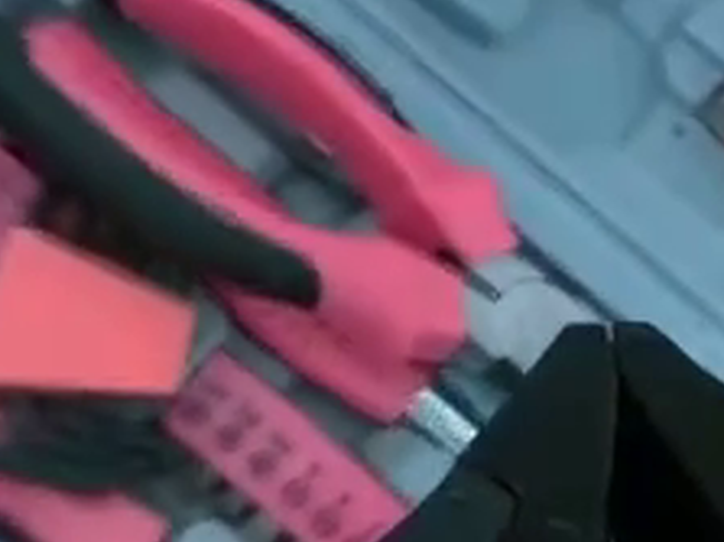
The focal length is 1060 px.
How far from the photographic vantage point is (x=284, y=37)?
0.211m

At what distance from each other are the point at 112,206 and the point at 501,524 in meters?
0.139

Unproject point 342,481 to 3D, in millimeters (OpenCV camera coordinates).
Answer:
(-3, 38, 197)

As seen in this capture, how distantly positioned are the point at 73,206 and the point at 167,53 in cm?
4.4

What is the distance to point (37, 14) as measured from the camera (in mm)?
226

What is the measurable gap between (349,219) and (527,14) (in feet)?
0.241

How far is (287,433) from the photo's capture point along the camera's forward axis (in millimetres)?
199

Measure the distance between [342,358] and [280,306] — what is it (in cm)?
1.5

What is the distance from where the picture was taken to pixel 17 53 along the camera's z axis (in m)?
0.198

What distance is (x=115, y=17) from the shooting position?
0.226 metres

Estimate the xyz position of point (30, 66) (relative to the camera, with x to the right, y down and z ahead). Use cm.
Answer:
(-5.9, -3.7, 19.6)

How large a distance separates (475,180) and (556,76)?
0.052 metres

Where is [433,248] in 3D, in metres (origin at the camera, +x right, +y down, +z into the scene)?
(0.015, -0.005, 0.211)

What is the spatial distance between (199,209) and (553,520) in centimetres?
13.5

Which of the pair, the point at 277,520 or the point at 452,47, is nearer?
the point at 277,520

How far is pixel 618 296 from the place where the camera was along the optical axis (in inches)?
8.95

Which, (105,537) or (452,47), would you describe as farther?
(452,47)

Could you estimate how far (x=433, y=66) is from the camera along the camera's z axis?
9.32 inches

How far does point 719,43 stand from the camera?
254 millimetres

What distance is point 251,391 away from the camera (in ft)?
0.660
